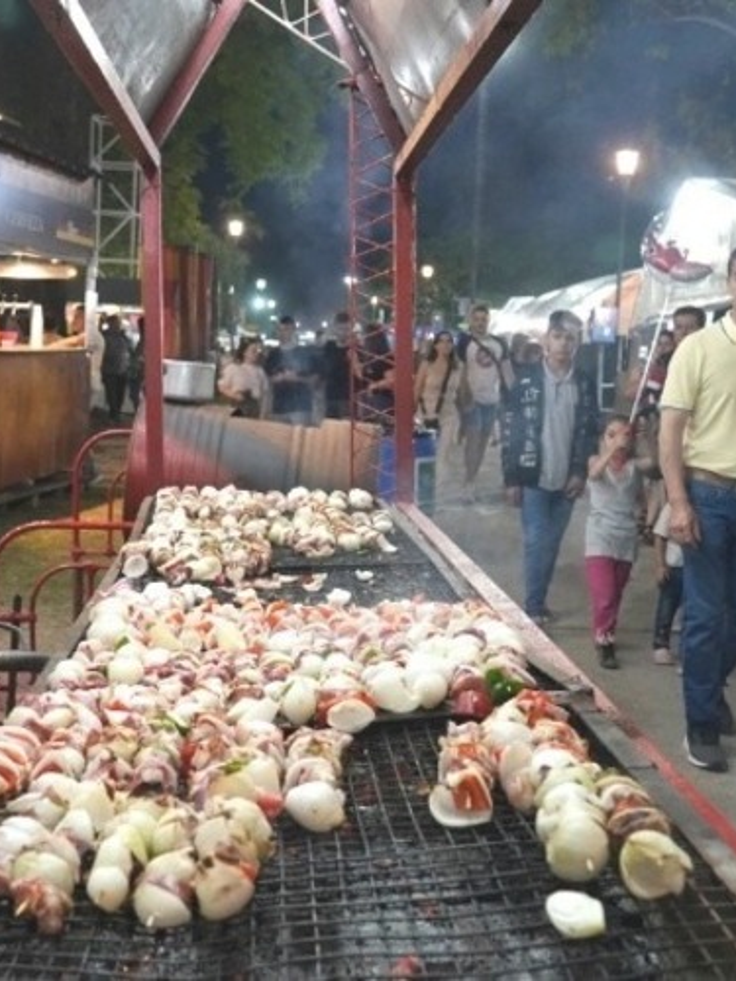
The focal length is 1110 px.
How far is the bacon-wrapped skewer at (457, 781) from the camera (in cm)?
259.8
